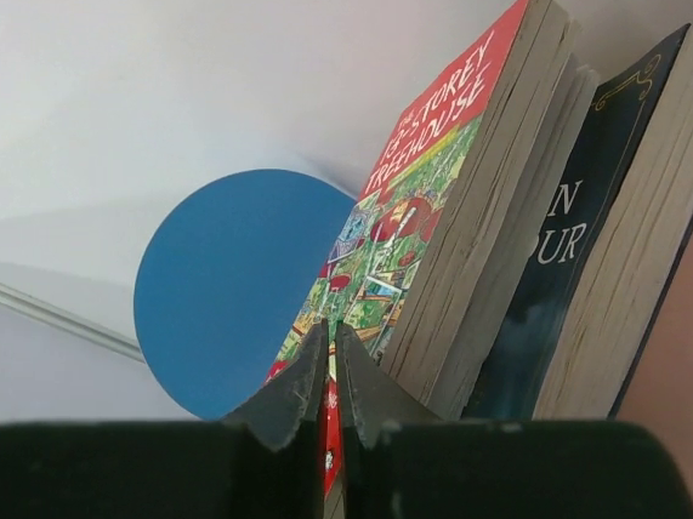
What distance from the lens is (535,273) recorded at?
163mm

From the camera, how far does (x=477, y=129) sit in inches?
6.15

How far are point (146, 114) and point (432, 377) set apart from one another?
0.337 m

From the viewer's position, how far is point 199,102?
1.164 ft

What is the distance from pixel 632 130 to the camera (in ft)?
0.483

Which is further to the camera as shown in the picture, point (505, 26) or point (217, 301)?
point (217, 301)

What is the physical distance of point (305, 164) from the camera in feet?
1.240

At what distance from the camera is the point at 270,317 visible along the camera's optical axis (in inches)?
13.75

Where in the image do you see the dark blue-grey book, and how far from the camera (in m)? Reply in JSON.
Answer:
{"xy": [560, 254], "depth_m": 0.154}

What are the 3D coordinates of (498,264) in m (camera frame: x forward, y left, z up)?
(0.169, -0.054, -0.002)

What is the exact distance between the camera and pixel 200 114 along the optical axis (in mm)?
365

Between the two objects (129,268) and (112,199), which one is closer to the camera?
(112,199)

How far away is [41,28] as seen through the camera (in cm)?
33.6

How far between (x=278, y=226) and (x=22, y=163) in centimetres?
33.1

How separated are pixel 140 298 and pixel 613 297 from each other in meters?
0.288

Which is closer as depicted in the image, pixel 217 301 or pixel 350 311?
pixel 350 311

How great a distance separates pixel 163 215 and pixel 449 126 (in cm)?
39.8

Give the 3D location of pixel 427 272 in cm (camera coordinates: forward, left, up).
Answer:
(15.1, -2.6, -0.4)
